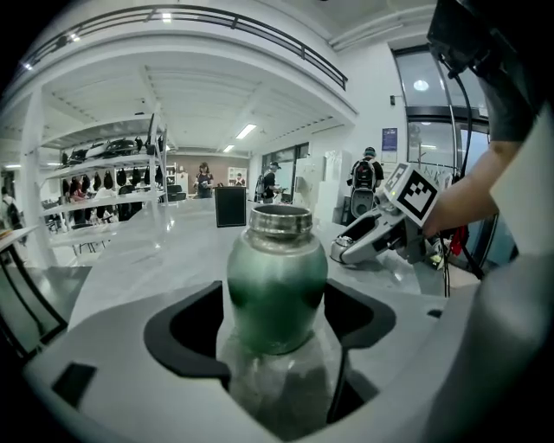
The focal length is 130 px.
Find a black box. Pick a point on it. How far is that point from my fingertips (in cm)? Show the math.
Where the fingertips would meet: at (284, 278), depth ~ 11.0 cm
Black box: at (229, 197), depth ~ 36.0 cm
Forward = object depth - fingertip depth = 36.0 - 11.0 = 25.0 cm
Right of the fingertips ~ -13.9 cm
Down from the fingertips ~ -11.3 cm
Straight-line distance = sqrt(forward**2 + right**2 + down**2) = sqrt(25.0**2 + (-13.9)**2 + (-11.3)**2) = 30.8 cm
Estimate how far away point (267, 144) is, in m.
5.19
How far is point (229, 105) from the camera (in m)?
2.29
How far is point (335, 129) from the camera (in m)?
2.68
